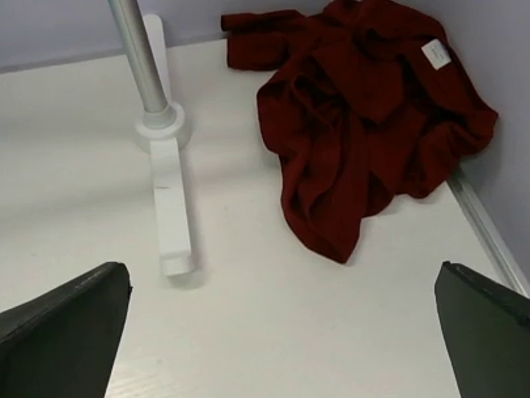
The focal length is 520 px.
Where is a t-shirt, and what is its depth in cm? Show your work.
Pixel: (369, 114)
Edges: (265, 146), (465, 72)
Span in pixels = √((465 - 265)² + (146 - 72)²) = 213 px
Physical span ≈ 23.4 cm
Depth = focal length × physical span / span in pixels = 520 × 23.4 / 213 = 57.1 cm
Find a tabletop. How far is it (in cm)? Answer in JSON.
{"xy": [257, 388], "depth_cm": 41.2}
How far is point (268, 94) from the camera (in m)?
0.570
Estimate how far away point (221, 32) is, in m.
0.695
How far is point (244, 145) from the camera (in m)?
0.560
